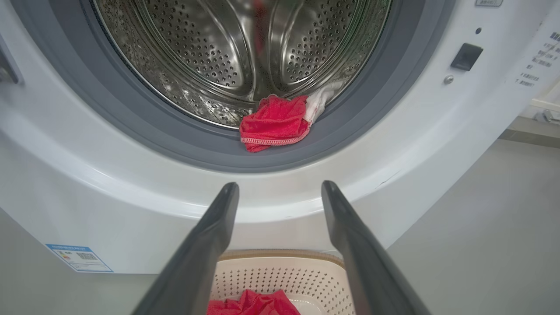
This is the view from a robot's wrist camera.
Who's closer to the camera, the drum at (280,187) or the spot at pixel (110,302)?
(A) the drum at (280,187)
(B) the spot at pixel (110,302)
A
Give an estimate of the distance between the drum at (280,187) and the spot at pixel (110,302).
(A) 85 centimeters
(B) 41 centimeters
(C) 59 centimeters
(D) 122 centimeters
B
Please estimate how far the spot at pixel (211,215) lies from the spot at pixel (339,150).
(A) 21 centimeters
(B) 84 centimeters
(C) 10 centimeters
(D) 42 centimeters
A
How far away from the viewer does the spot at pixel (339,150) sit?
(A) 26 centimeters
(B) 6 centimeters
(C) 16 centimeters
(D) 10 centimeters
A
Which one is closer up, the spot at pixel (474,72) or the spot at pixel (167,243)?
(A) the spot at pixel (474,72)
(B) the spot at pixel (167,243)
A
